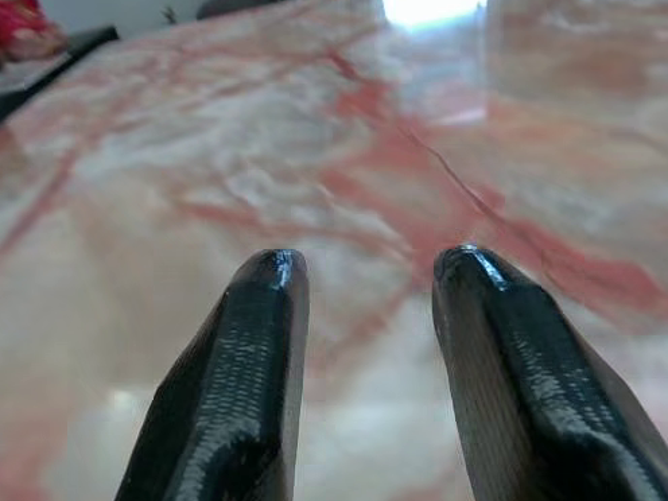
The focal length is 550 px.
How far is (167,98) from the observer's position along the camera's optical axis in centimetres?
49.4

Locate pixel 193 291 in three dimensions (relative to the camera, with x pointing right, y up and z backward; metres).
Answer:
(-0.064, -0.019, -0.250)

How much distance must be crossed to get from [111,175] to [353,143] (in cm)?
17.4

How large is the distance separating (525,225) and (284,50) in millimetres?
379

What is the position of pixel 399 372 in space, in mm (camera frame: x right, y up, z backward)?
(23, -42, -190)

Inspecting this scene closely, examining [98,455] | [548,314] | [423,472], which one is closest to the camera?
[548,314]

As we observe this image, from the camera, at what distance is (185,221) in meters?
0.302

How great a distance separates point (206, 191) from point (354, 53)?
0.235 metres

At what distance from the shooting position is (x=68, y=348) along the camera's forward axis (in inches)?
9.36

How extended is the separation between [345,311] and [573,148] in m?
0.154

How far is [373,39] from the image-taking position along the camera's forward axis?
505 mm

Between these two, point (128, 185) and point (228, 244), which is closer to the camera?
point (228, 244)

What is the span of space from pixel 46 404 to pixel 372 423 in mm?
130

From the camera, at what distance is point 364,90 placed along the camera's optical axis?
40.4 centimetres

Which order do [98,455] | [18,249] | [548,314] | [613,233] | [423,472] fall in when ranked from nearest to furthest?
[548,314] → [423,472] → [98,455] → [613,233] → [18,249]

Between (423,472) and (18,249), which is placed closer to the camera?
(423,472)

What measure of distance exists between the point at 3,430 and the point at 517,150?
0.267m

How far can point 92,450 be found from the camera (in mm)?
192

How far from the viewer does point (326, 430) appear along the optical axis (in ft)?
0.582

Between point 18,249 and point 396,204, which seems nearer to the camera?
point 396,204

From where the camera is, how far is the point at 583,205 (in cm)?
24.1

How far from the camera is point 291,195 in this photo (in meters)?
0.299

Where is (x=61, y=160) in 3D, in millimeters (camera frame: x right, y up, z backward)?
(-215, 71, -424)
